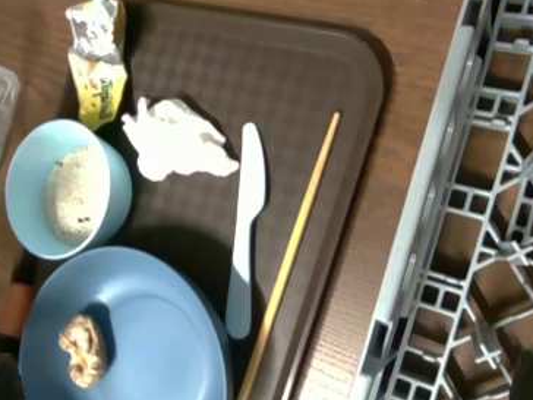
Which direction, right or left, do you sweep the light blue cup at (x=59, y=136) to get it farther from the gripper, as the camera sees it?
Left

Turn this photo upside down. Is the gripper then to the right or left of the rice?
Left

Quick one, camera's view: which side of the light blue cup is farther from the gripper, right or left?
Left

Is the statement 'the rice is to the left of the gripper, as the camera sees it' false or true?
True

